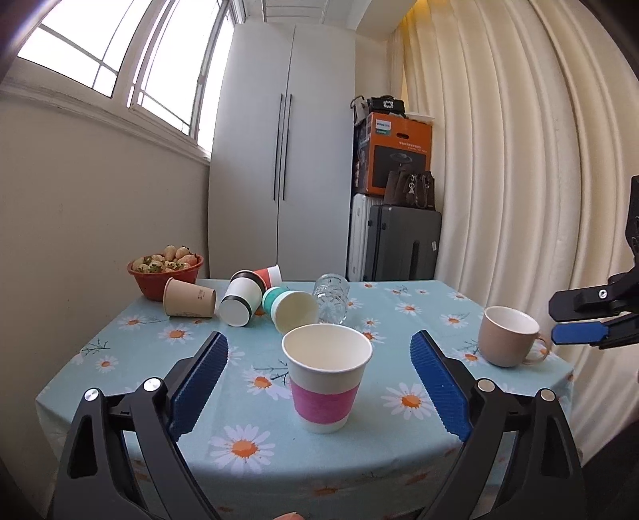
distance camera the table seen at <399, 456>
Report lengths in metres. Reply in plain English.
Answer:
The range from the camera to the table seen at <399, 456> is 0.17 metres.
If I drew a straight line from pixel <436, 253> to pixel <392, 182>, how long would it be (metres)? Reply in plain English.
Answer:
The straight-line distance between pixel <436, 253> and pixel <392, 182> is 0.48 metres.
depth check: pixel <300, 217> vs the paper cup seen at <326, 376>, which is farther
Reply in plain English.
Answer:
Out of pixel <300, 217> and the paper cup seen at <326, 376>, the one further from the camera is pixel <300, 217>.
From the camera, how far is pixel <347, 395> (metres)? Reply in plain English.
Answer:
From the lens, pixel <347, 395> is about 0.18 metres away.
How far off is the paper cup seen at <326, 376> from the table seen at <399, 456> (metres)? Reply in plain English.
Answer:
As the crow flies, the table seen at <399, 456> to the paper cup seen at <326, 376> is 0.11 metres.
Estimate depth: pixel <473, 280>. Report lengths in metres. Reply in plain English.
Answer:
The camera sees pixel <473, 280> at a depth of 1.07 metres.
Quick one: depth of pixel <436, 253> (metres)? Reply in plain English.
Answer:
The depth of pixel <436, 253> is 1.33 metres.
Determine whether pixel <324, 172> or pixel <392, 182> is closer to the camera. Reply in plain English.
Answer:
In the comparison between pixel <324, 172> and pixel <392, 182>, the closer to the camera is pixel <392, 182>.
